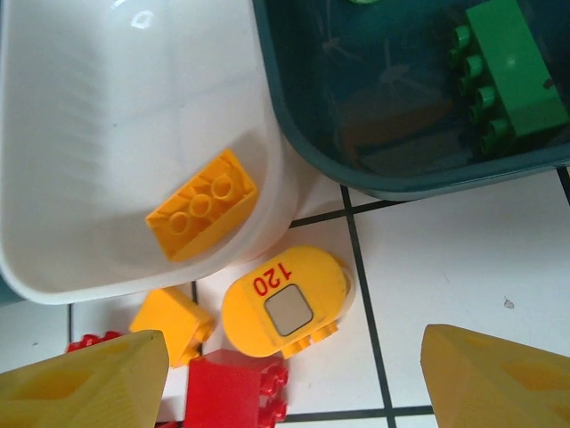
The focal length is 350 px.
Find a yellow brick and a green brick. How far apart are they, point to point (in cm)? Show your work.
Yellow brick: at (202, 217), depth ≈ 19.2 cm
Green brick: at (512, 76), depth ≈ 14.3 cm
Offset in the image plane ≈ 15.0 cm
Depth offset = 19.2 - 14.3 = 4.9 cm
Total distance = √(offset in the image plane² + depth offset²) = √(15.0² + 4.9²) = 15.8 cm
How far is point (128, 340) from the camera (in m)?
0.083
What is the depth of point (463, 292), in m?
0.165
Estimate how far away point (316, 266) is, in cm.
15.8
